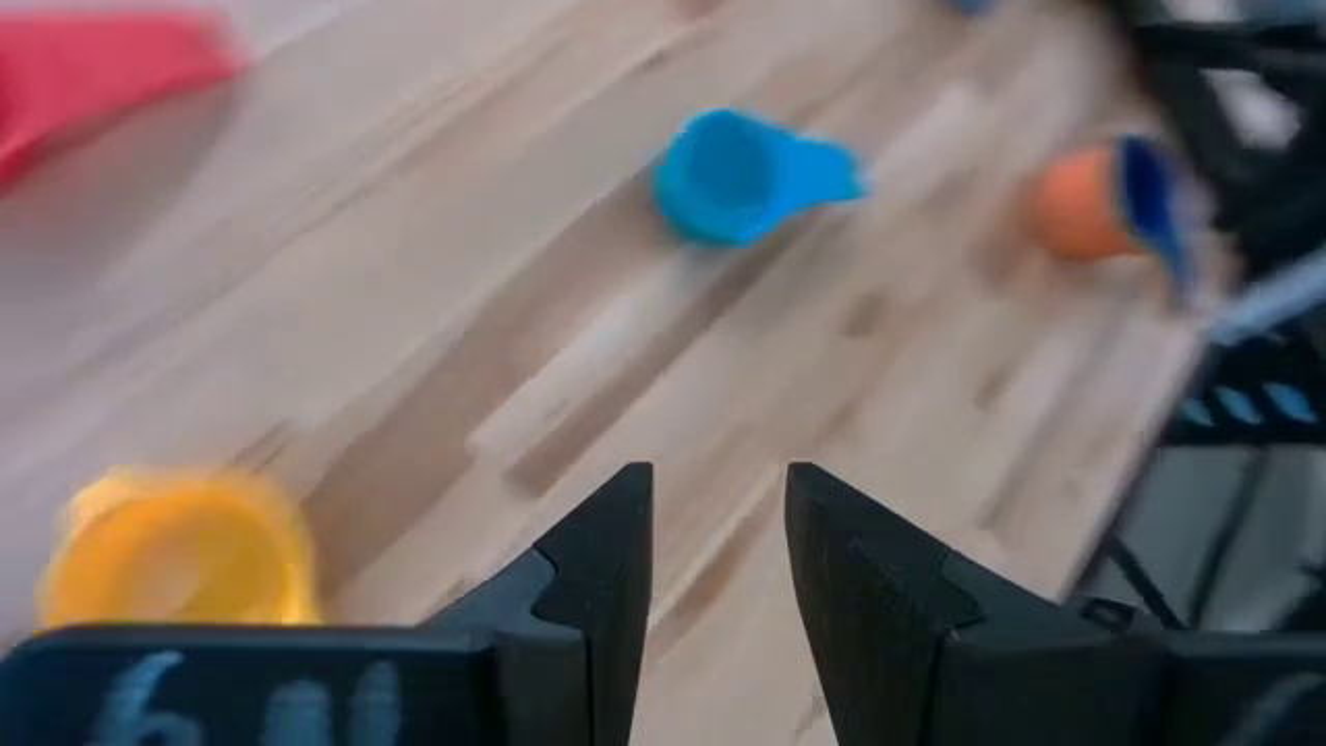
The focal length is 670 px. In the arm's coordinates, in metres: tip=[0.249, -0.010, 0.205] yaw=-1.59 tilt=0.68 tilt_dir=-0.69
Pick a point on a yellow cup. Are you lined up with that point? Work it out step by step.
Yellow cup: at (177, 550)
Going straight down, the gripper lands at: (476, 494)
Error right in the picture ≈ -0.111 m
Error up in the picture ≈ -0.020 m
Picture right, in the arm's axes = (cos(yaw), sin(yaw)) = (cos(-1.59), sin(-1.59)) = (-0.019, -1.000)
Picture up, in the arm's axes = (-sin(yaw), cos(yaw)) = (1.000, -0.019)
Move = error right × picture right + error up × picture up = -0.111 × (-0.019, -1.000) + (-0.020) × (1.000, -0.019) = (-0.018, 0.111) m
Goal = tip + move = (0.249, -0.010) + (-0.018, 0.111) = (0.231, 0.101) m
Length of the move = √((-0.018)² + 0.111²) = 0.112 m
Lined up (within 0.02 m)? 0.112 ≥ 0.02, so no
